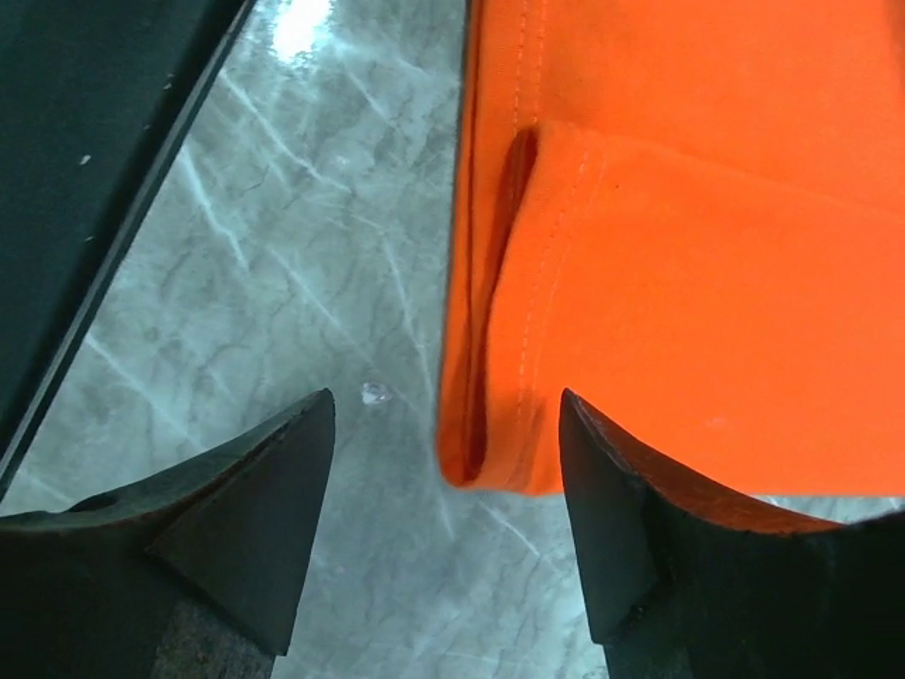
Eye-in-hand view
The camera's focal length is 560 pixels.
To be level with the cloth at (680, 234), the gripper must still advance 49 mm.
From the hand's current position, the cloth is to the right.
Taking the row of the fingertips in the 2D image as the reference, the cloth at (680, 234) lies above it.
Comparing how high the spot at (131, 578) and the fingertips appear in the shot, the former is lower.
